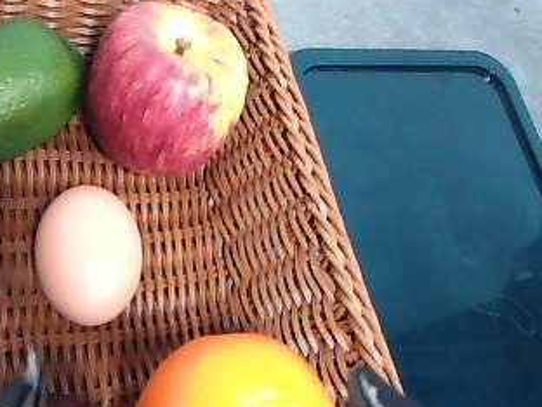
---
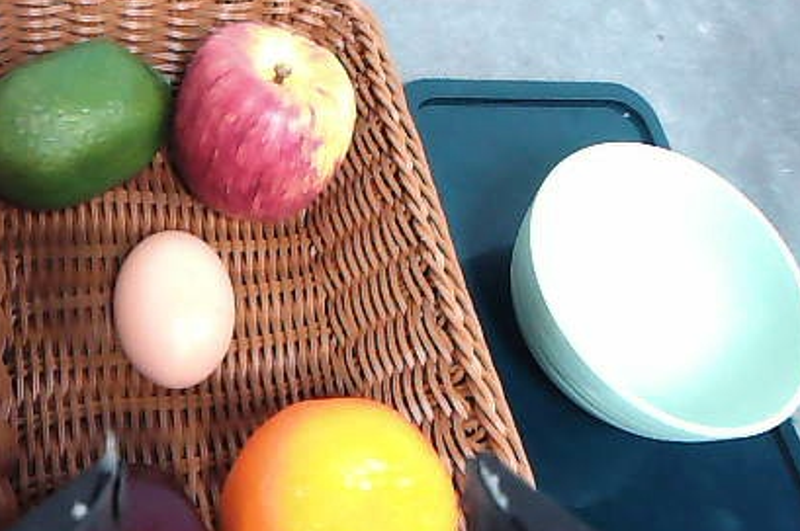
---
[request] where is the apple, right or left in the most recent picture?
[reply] Left
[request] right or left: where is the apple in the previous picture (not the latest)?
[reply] Left
